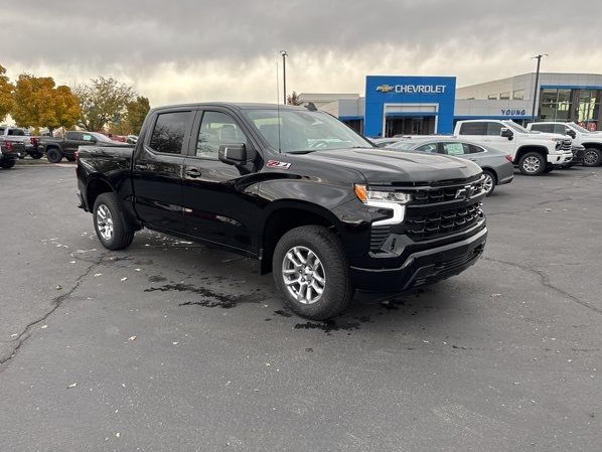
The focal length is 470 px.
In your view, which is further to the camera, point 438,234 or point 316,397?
point 438,234

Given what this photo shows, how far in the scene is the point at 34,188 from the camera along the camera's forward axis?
14.3 meters

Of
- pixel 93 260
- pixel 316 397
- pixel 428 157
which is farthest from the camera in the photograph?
pixel 93 260

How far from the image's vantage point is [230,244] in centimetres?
489

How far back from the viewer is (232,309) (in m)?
4.56

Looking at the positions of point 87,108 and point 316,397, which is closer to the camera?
point 316,397

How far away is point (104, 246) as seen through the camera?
6.93 meters

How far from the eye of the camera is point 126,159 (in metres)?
6.12

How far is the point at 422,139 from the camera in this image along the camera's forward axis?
1227 centimetres

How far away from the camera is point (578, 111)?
6216cm

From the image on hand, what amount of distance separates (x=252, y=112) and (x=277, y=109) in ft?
1.22

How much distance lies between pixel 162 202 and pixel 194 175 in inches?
30.3

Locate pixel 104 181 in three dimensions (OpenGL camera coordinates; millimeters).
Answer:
(-2741, 617, -6566)

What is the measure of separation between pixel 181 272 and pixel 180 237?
0.49 meters

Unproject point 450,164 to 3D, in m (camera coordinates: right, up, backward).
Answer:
(1.33, 0.55, -4.23)

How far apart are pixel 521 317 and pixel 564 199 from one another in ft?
28.3

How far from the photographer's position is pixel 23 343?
3842mm

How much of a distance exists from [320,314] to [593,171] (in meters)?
18.7

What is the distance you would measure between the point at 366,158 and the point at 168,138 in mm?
2565

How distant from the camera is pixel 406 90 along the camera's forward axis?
1760 inches

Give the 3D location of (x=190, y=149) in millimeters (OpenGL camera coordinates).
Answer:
(-1218, 845, -5218)

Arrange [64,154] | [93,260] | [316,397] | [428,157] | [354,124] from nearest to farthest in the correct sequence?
[316,397] → [428,157] → [93,260] → [64,154] → [354,124]

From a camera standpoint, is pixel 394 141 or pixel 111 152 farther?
pixel 394 141
